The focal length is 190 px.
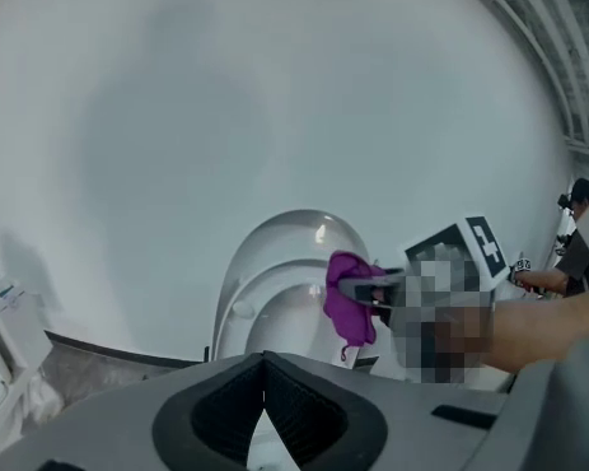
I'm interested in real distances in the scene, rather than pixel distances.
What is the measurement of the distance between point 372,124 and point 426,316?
76.2 centimetres

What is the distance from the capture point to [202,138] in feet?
1.93

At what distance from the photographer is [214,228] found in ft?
2.26

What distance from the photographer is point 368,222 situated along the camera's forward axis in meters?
0.82

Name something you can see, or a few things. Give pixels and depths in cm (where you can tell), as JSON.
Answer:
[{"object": "toilet", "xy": [283, 294]}, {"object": "cloth", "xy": [346, 303], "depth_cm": 26.2}]

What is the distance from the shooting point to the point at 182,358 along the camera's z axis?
0.84 meters

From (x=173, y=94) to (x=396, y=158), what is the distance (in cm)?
87.1

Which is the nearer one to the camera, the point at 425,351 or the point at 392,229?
the point at 425,351

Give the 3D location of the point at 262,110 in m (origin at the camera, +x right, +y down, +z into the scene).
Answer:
(-0.095, -0.432, 0.605)

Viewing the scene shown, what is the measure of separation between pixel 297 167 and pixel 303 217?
331 mm

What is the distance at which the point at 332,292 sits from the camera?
10.98 inches

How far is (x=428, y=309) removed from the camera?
15.2 centimetres

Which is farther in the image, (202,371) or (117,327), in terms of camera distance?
(117,327)

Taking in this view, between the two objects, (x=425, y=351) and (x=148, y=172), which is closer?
(x=425, y=351)

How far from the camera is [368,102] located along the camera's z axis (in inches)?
26.45

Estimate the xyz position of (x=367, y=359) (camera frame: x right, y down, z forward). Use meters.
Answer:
(0.522, 0.825, 1.154)

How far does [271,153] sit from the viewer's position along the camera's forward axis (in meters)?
0.66

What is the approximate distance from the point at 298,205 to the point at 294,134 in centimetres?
25.6
